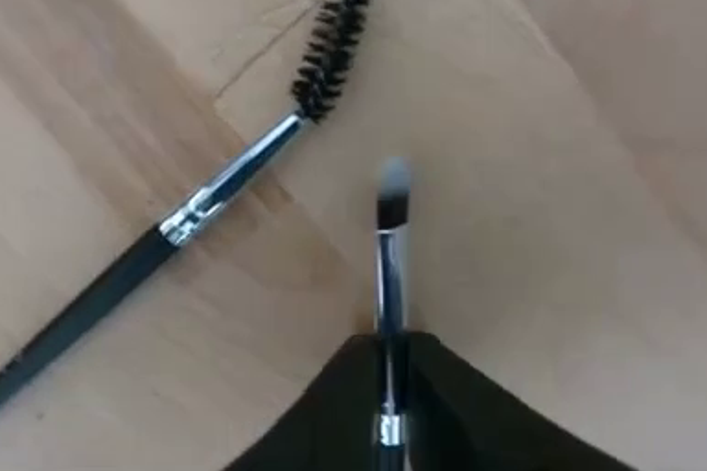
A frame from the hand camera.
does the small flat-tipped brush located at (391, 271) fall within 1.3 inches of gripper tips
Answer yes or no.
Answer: Yes
